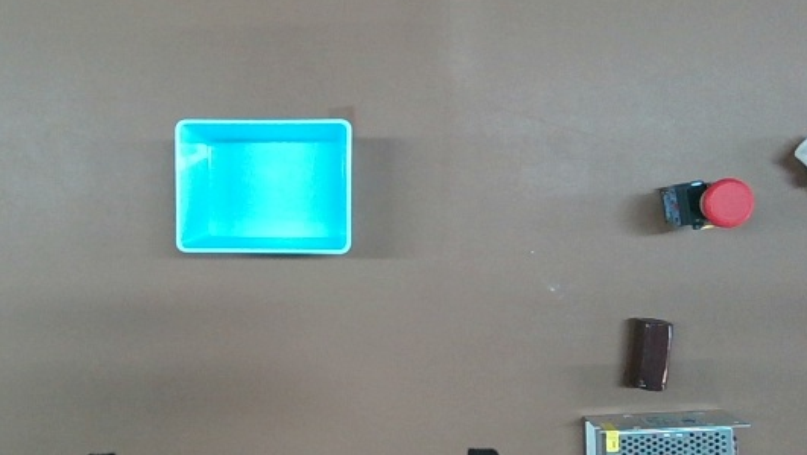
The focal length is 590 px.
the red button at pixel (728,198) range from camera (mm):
462
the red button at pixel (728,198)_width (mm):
40
